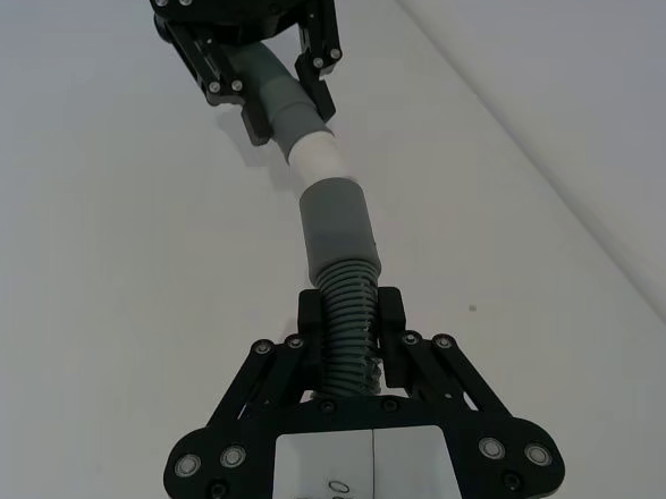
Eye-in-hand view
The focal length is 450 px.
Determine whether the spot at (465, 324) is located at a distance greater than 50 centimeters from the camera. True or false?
false

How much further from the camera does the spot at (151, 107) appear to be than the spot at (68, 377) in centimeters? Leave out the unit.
11

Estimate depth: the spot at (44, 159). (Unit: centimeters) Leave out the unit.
31

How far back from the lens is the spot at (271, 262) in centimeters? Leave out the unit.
30

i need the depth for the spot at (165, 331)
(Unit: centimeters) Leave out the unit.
26

